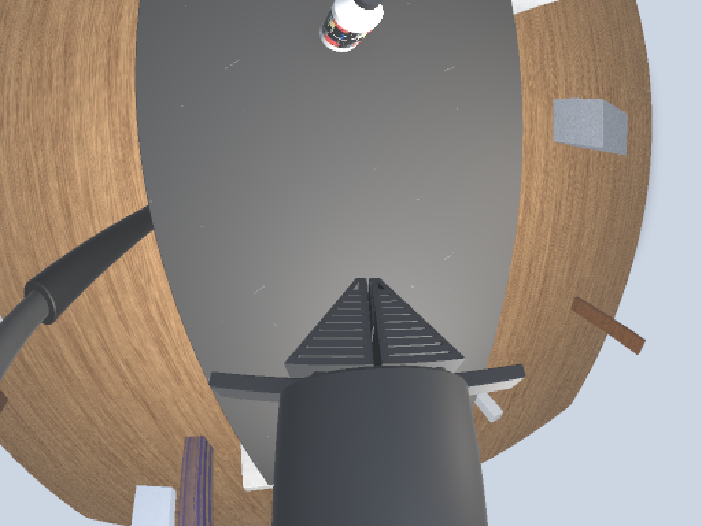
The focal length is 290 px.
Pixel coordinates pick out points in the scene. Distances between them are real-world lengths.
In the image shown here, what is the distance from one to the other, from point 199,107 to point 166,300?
1262mm

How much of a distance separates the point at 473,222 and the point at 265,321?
1.327 feet

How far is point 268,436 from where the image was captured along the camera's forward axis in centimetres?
55.6

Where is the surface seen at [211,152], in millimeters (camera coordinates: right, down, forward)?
(-185, -147, 333)

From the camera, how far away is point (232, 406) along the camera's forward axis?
1.626ft

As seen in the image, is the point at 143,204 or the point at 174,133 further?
the point at 143,204

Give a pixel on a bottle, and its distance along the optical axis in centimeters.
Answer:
[350, 22], 23.9 centimeters

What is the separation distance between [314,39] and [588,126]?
189.9cm

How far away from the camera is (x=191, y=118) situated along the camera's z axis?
0.306 m

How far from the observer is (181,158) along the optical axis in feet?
1.057

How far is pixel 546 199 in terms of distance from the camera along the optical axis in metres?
1.722

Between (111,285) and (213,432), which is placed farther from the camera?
(213,432)

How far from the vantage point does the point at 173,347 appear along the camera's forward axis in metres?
1.346

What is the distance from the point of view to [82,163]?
0.874 metres

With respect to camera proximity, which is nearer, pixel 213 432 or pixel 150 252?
pixel 150 252

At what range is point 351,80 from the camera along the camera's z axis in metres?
0.347

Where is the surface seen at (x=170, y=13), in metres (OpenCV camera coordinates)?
(-0.248, -0.344, 0.231)

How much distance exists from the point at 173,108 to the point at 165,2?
17.7 centimetres
